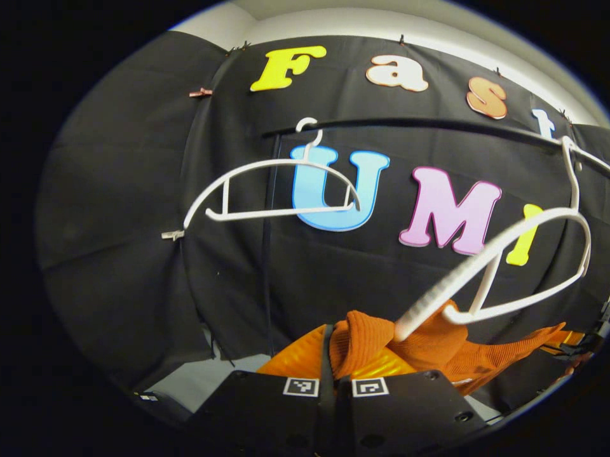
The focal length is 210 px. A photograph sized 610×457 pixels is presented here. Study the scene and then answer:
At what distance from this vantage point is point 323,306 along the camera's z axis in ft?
2.432

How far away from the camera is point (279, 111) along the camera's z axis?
0.615 metres

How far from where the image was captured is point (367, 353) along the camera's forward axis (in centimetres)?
8.6

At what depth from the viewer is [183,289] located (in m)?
0.810

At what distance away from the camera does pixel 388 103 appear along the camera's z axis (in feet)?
1.670

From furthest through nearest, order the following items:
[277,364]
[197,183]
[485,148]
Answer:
[197,183], [485,148], [277,364]

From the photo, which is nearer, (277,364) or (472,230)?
(277,364)

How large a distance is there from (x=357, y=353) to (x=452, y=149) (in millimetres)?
675

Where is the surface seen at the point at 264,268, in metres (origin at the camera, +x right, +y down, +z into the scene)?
(-0.106, 0.113, 0.503)

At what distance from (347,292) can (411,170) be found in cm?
52.7

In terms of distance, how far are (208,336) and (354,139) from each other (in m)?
1.387

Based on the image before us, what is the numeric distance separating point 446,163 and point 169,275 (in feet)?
3.845

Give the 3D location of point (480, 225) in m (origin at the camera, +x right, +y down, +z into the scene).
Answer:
(0.570, -0.013, 0.486)

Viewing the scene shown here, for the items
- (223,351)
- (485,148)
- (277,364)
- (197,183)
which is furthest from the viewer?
(223,351)

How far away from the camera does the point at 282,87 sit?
0.586m

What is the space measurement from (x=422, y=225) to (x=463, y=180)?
22.3 centimetres

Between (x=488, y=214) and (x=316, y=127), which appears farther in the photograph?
(x=488, y=214)

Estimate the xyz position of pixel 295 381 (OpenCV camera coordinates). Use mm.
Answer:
(-7, 73, 63)

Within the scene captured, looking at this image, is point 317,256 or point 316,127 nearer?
point 316,127

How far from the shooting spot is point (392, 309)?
0.658 meters

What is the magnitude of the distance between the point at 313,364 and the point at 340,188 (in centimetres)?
58.9

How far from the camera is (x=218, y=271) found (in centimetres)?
86.6

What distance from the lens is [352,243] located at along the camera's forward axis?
2.103 feet
